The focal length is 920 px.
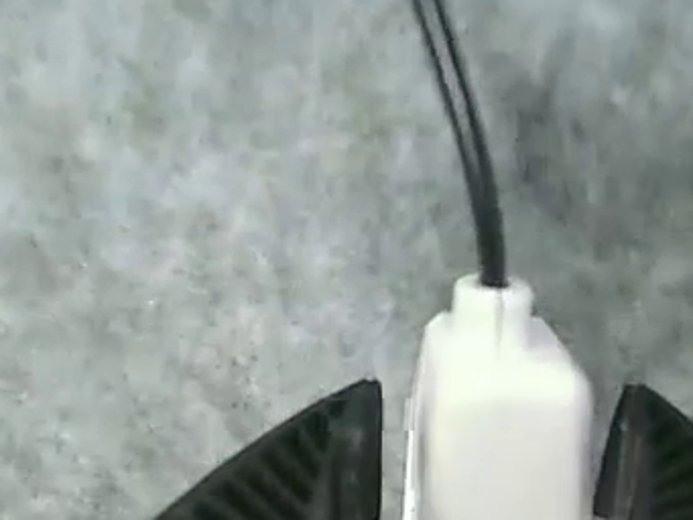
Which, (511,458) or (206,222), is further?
(206,222)

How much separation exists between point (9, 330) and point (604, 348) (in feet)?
0.298

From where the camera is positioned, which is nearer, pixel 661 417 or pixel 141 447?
pixel 661 417

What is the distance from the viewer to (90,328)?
0.145 metres

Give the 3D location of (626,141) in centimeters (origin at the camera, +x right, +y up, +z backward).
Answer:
(4.0, 1.7, -12.9)

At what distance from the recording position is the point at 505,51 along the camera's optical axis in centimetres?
12.7

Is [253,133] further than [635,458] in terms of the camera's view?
Yes

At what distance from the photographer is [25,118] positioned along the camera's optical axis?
138 millimetres

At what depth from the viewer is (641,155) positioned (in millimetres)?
129

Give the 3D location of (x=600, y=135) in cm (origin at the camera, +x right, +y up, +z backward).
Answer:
(3.6, 1.8, -12.9)

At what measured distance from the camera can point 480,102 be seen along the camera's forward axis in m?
0.129

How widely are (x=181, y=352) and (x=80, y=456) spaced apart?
0.025 meters

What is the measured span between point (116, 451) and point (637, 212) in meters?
0.089

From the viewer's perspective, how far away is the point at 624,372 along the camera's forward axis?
13.9 centimetres

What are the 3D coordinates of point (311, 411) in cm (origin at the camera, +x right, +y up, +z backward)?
(-0.4, -2.0, -12.0)

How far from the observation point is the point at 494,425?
4.34 inches

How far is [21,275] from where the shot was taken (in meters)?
0.144

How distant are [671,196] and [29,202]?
9.4 centimetres

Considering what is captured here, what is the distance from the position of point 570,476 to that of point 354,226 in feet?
0.158

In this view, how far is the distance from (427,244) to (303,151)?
23 mm

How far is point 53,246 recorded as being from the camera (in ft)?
0.467
